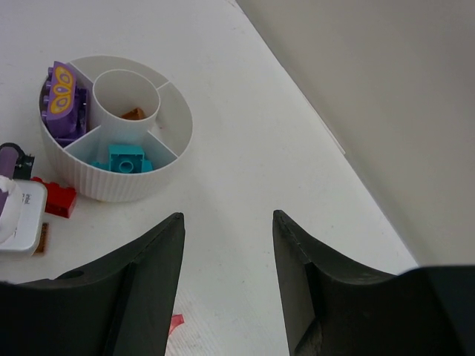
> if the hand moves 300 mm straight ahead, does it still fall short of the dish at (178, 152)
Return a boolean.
false
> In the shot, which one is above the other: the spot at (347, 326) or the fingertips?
The fingertips appear above the spot at (347, 326) in the shot.
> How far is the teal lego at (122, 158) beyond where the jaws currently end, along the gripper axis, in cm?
Around 11.5 cm to go.
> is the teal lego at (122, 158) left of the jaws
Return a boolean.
true
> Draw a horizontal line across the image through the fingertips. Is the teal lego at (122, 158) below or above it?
In the image, the teal lego at (122, 158) is above the fingertips.
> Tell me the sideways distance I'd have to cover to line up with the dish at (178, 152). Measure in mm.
It's 61 mm left.
